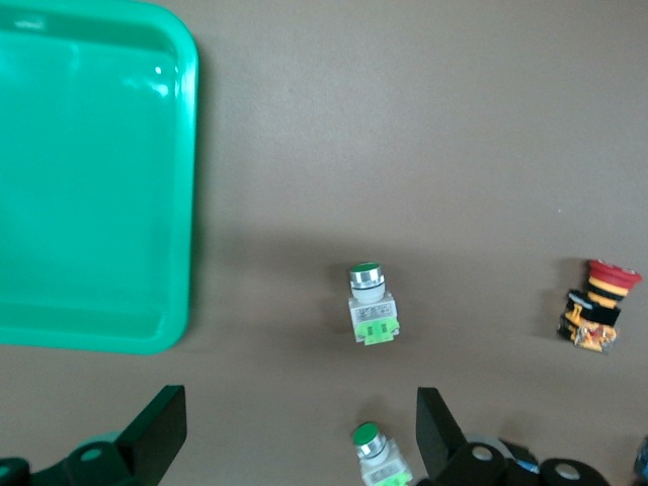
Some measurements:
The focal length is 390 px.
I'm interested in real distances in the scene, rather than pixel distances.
Question: How much distance lies between point [97, 114] and point [558, 253], point to point?
Answer: 404 mm

Question: Depth of point [558, 253] from the viewer?
Answer: 344 mm

Question: Determine whether point [417, 472] or point [232, 252] is closer to the camera.
Answer: Point [232, 252]

Question: I want to know how far point [172, 145] is from the camera.
Answer: 316 mm

Question: I'd like the distance from the camera to point [33, 262].
Answer: 331 mm

